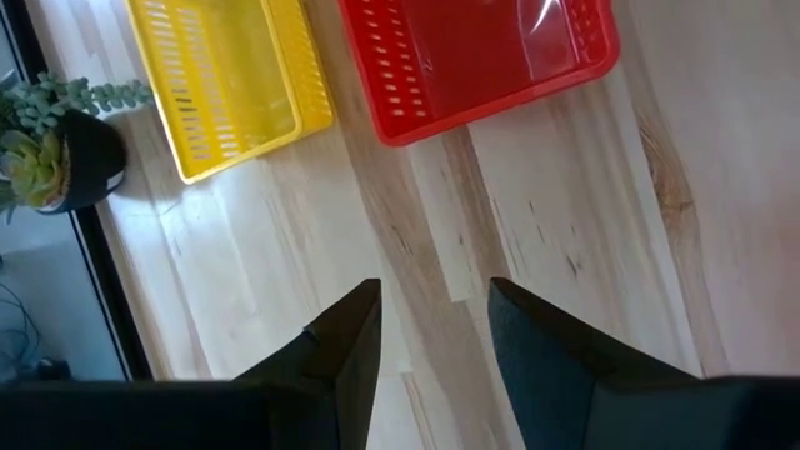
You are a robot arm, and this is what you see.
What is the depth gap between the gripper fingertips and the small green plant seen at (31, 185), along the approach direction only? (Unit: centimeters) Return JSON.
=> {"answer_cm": 22.4}
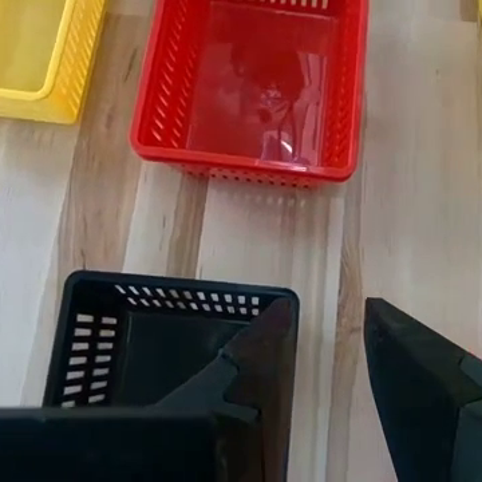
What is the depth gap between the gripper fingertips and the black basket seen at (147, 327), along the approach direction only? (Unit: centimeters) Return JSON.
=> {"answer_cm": 12.9}
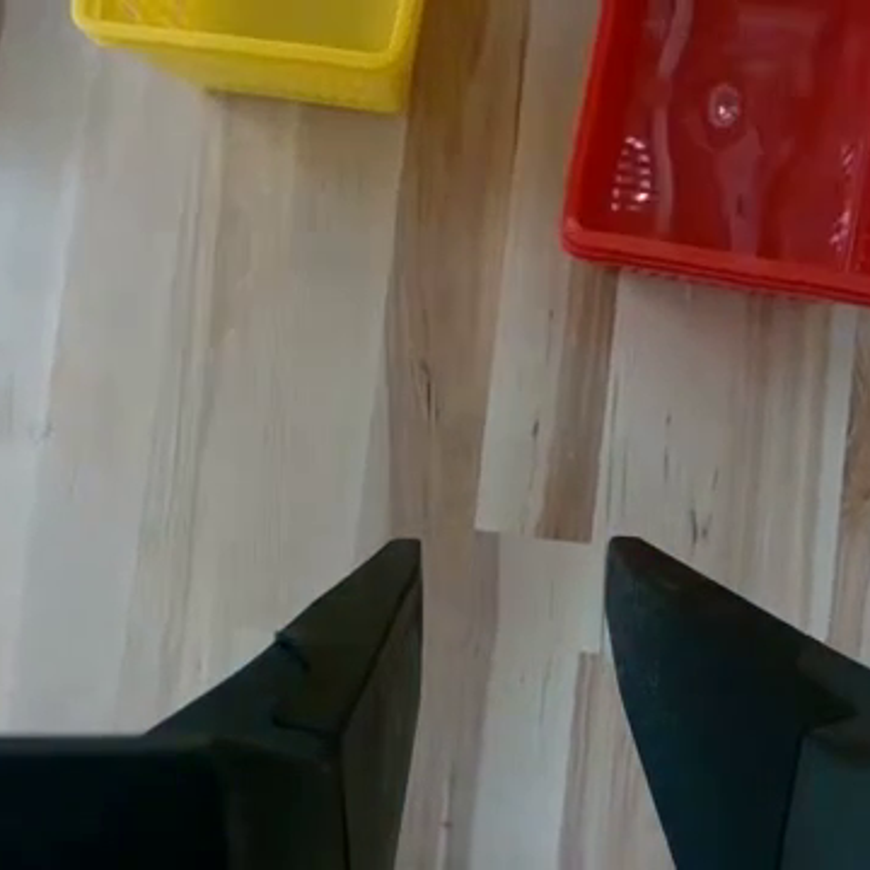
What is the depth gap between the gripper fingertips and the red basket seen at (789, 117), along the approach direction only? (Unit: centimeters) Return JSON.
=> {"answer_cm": 22.2}
